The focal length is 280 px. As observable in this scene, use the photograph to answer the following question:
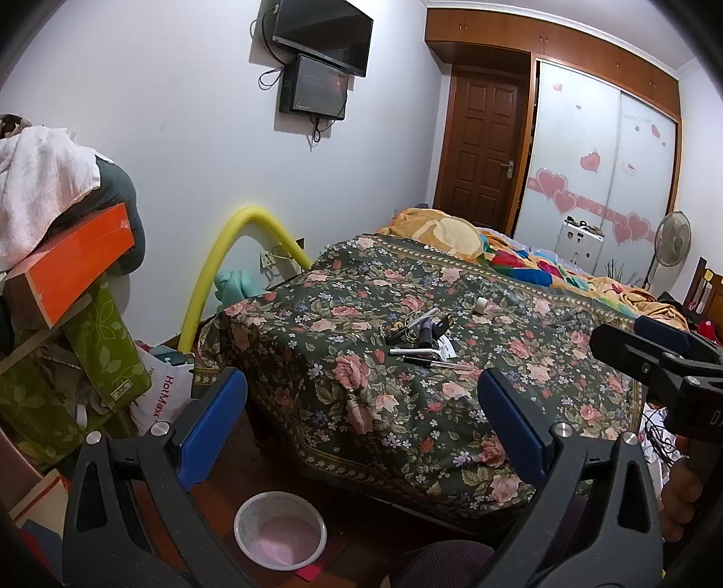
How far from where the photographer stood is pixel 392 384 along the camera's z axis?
426mm

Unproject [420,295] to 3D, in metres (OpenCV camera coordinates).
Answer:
(0.140, 0.009, 0.660)

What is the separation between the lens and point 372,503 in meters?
0.61

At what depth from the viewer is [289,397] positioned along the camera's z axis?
442mm

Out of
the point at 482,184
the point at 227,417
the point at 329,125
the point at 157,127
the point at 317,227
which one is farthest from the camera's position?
the point at 482,184

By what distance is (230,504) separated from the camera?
0.53m

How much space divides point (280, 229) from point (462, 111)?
253.8cm

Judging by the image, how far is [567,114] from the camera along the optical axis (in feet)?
4.74

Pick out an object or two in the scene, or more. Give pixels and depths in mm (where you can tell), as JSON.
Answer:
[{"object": "white tape roll", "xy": [481, 305], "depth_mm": 627}, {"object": "table", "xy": [361, 407], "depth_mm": 390}, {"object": "white bin", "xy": [280, 529]}, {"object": "orange box", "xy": [72, 267]}, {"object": "yellow foam tube", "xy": [217, 262], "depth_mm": 1014}]

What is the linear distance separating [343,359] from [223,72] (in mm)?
1101

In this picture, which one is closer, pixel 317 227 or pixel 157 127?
pixel 157 127

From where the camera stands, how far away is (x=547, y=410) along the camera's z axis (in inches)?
14.48

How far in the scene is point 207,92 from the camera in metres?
0.71

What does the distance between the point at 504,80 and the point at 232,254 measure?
307.5 centimetres

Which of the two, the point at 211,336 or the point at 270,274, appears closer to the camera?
the point at 211,336

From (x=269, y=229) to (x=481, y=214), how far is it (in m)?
2.41

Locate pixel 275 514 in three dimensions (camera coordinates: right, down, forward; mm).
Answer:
(-213, 548, 495)

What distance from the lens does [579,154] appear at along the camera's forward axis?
60.21 inches
